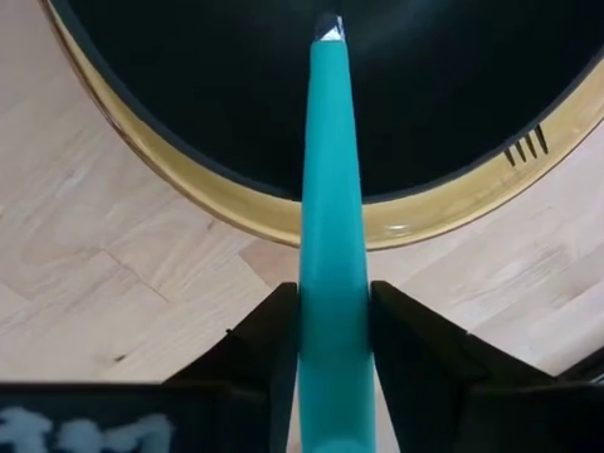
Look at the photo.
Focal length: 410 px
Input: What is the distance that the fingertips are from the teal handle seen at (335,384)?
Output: Around 2.6 centimetres to the teal handle.
